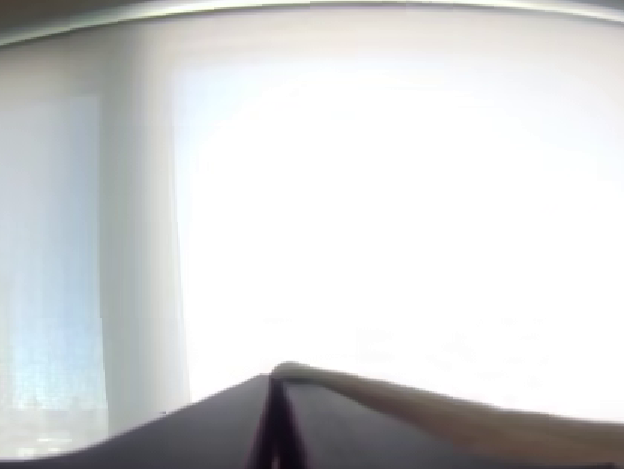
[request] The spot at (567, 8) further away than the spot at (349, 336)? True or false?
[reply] True.
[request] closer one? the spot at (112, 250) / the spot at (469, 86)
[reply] I'd say the spot at (112, 250).
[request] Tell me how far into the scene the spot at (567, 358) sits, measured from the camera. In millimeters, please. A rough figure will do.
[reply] Looks like 823 mm.
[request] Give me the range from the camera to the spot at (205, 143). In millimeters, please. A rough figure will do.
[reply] It's roughly 876 mm from the lens.
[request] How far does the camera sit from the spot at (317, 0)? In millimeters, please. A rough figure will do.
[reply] Its depth is about 979 mm.
